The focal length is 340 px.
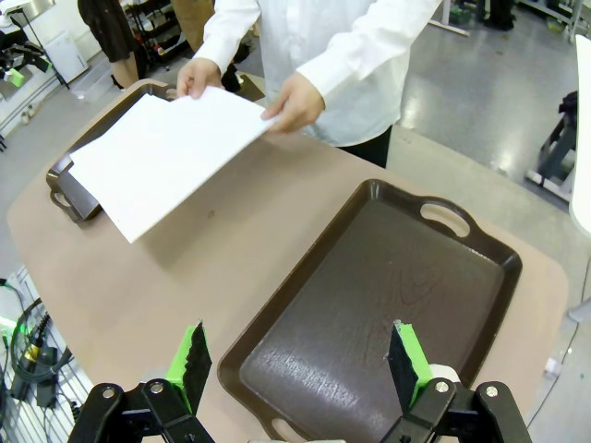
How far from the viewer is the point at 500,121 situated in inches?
63.12

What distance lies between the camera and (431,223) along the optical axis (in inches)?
18.77

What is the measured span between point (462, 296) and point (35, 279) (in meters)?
0.84

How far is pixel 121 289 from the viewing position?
0.59 meters

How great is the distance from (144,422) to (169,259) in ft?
1.73

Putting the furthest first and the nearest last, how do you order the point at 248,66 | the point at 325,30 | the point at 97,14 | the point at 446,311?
the point at 248,66
the point at 97,14
the point at 325,30
the point at 446,311

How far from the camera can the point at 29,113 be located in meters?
2.73

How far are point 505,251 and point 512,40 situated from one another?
272.8 cm

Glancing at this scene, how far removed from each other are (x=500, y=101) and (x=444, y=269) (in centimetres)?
185.3

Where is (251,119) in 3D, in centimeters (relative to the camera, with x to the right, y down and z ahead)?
(-5.7, -16.5, 47.5)

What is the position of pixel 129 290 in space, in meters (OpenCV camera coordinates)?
(-0.303, 0.110, 0.581)

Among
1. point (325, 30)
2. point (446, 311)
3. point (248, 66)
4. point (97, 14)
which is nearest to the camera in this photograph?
point (446, 311)

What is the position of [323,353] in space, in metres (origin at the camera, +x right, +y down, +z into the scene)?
(0.045, 0.162, 0.429)

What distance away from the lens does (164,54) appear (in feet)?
7.73

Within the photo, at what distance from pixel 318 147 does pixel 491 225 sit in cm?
34.0

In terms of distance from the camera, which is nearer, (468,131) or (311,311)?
(311,311)

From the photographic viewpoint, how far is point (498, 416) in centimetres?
6.8

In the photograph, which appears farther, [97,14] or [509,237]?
[97,14]

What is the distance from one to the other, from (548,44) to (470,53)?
0.96 metres

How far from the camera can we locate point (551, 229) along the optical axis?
1230mm

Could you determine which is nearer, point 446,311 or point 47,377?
point 446,311

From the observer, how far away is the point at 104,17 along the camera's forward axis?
1.63 meters

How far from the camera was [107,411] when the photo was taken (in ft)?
0.26
